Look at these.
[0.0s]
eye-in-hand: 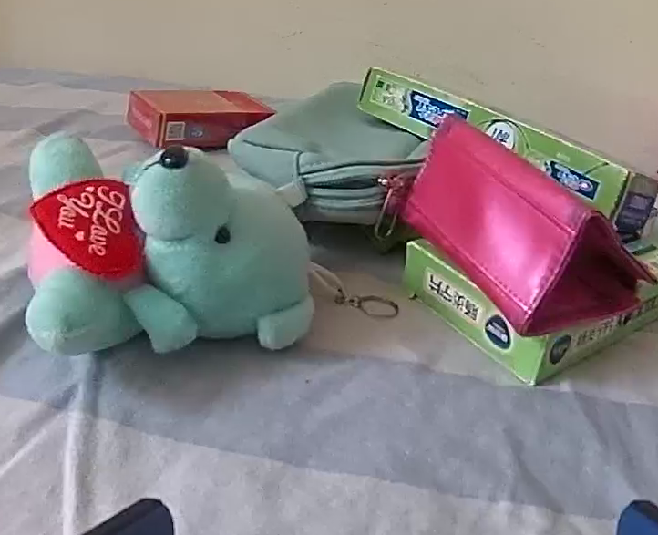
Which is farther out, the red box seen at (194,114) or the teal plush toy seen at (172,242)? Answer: the red box
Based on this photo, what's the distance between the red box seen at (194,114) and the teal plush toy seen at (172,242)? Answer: about 0.211 m
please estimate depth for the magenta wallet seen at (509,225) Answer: about 0.250 m
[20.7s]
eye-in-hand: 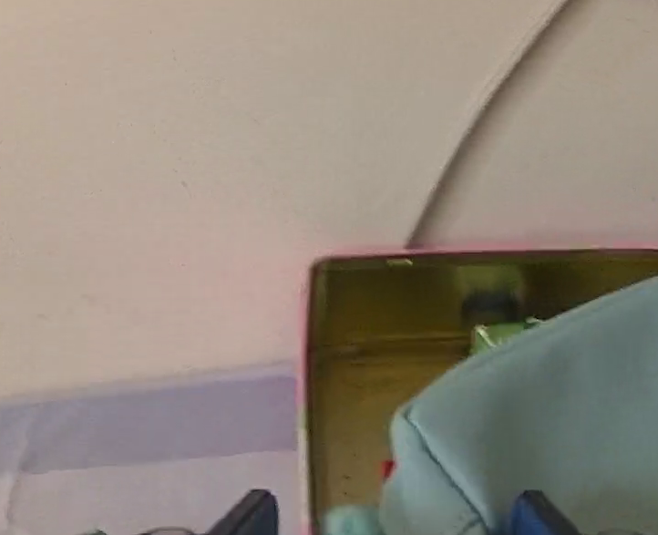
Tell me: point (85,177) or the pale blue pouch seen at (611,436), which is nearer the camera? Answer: the pale blue pouch seen at (611,436)
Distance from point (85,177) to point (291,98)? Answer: about 0.105 m
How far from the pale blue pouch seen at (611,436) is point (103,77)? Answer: about 0.258 m
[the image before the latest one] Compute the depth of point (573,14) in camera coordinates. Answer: about 0.521 m
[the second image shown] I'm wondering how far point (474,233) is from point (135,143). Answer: about 0.187 m
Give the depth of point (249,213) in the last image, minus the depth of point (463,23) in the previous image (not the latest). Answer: -0.198 m
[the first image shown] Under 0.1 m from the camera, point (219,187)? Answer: no
